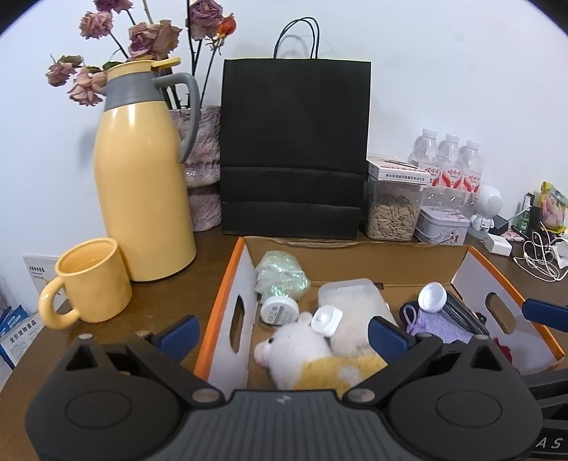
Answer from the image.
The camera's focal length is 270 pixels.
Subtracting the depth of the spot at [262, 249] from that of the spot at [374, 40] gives 6.2 cm.
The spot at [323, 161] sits 42.7 cm from the camera.
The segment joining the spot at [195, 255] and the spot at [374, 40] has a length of 56.4 cm.
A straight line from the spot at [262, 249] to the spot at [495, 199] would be 56.9 cm long.
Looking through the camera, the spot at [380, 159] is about 43.8 cm away.
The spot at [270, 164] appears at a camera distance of 43.8 cm.
